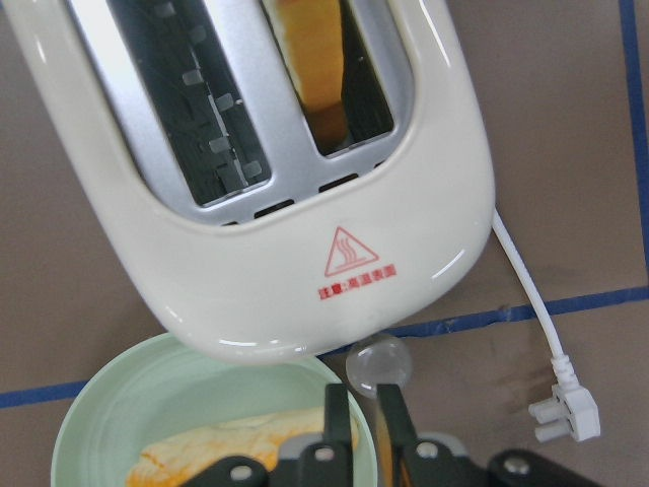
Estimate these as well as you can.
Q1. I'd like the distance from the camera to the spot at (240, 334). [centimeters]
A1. The camera is separated from the spot at (240, 334) by 14.8 centimeters.

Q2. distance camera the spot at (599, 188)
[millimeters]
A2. The spot at (599, 188) lies at roughly 310 millimeters from the camera.

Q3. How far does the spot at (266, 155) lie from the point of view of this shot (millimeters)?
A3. From the lens, the spot at (266, 155) is about 148 millimeters away.

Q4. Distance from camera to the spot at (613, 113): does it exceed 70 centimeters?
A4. No.

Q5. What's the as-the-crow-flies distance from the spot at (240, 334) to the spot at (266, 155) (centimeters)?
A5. The actual distance between the spot at (240, 334) and the spot at (266, 155) is close to 5.7 centimeters.

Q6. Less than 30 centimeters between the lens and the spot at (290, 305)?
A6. Yes.

